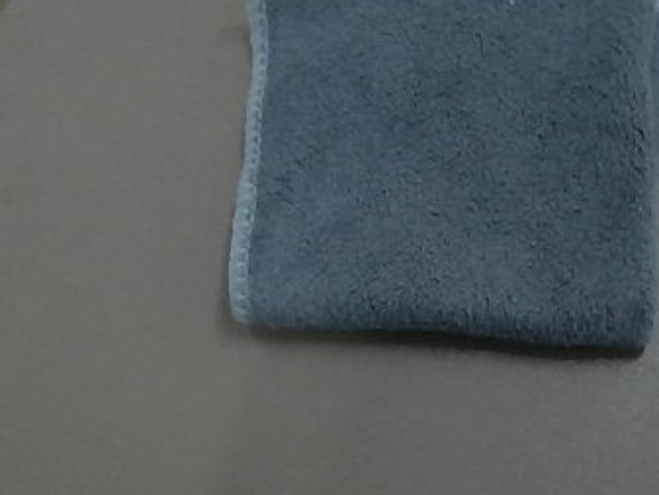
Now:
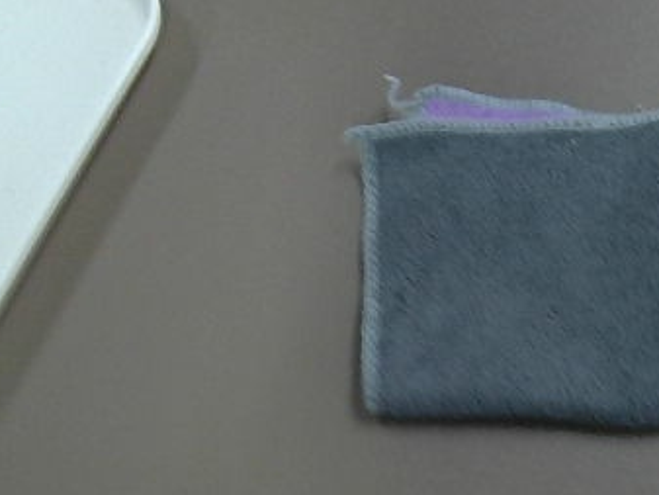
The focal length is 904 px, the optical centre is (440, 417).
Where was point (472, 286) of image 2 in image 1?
[375, 170]
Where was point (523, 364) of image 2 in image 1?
[432, 265]
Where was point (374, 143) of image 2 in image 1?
[265, 0]
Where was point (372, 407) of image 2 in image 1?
[240, 315]
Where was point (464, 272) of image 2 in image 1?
[367, 153]
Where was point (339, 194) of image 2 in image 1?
[224, 63]
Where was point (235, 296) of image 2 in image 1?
[90, 180]
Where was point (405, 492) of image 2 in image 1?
[282, 421]
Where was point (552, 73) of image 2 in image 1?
out of view
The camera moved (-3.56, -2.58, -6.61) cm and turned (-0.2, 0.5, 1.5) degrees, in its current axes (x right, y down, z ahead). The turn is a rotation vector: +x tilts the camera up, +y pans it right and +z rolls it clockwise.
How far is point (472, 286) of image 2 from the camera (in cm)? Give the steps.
Same point in image 1: (375, 170)
Lens distortion: small
Corrected for the turn = (375, 170) rotated by (0.2, -0.5, -1.5) degrees = (361, 168)
Shift in y = 168 - 286 = -118 px
Pixels from centre = 168 - 417 = -249 px
Depth = (focal length × move down - pixels from centre × move ahead) / shift = (904 × (-2.58) - (-249) × (-6.61)) / (-118) = (-2332.32 - 1645.89) / (-118) = -3978.21 / (-118) = 33.7 cm
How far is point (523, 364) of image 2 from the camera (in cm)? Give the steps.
Same point in image 1: (432, 265)
Lens distortion: small
Corrected for the turn = (432, 265) rotated by (0.2, -0.5, -1.5) degrees = (420, 262)
Shift in x = 420 - 523 = -103 px
Pixels from centre = 420 - 440 = -20 px
Depth = (focal length × move right - pixels from centre × move ahead) / shift = (904 × (-3.56) - (-20) × (-6.61)) / (-103) = (-3218.24 - 132.2) / (-103) = -3350.44 / (-103) = 32.5 cm
